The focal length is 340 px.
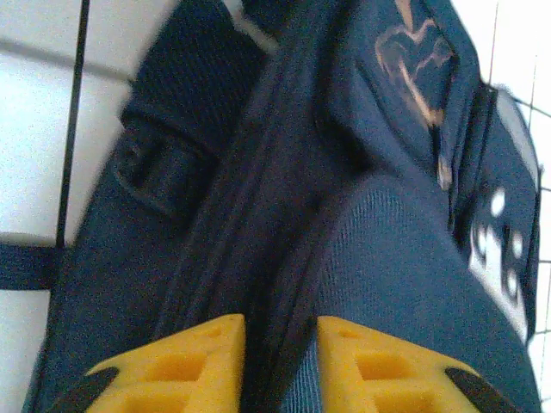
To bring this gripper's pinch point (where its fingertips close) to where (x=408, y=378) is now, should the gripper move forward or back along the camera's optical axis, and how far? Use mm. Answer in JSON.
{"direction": "back", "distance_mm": 27}

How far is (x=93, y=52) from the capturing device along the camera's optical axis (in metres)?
0.189

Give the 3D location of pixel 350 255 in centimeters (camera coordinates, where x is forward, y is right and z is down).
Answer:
(11.9, 2.7, 1.7)

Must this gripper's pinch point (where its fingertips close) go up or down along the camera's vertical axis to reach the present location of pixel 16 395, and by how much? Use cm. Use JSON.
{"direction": "down", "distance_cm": 6.3}

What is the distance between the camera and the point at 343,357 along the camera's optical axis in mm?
69

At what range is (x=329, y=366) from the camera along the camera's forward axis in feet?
0.244

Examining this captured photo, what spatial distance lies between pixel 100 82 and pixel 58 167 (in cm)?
5.3

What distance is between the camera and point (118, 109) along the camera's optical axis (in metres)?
0.196

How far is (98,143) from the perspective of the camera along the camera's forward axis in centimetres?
19.2

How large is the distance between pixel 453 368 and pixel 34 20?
0.759ft

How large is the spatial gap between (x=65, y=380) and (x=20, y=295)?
7.6 cm

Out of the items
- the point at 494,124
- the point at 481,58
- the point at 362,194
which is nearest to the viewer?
the point at 362,194

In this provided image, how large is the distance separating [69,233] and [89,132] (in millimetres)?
58

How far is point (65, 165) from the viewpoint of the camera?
0.603 ft

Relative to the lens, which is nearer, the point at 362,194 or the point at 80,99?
the point at 362,194

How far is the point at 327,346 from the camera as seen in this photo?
3.05 inches

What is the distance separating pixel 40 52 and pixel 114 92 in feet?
0.126

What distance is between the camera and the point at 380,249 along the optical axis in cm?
13.1

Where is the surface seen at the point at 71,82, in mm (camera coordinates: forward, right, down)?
(184, -110, -69)

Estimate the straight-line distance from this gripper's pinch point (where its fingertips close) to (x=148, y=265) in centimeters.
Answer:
7.1

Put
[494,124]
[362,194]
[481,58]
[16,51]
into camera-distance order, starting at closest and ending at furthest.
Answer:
[362,194]
[16,51]
[494,124]
[481,58]

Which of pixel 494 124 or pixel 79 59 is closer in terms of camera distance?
pixel 79 59

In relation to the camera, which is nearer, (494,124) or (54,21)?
(54,21)

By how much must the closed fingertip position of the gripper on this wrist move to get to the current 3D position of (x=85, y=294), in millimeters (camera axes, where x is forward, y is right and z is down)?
(42, -77, 0)

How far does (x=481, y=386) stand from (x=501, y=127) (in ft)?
0.889

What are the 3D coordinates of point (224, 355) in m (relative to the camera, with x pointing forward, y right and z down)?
(0.069, -0.010, 0.030)

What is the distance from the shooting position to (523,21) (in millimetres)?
413
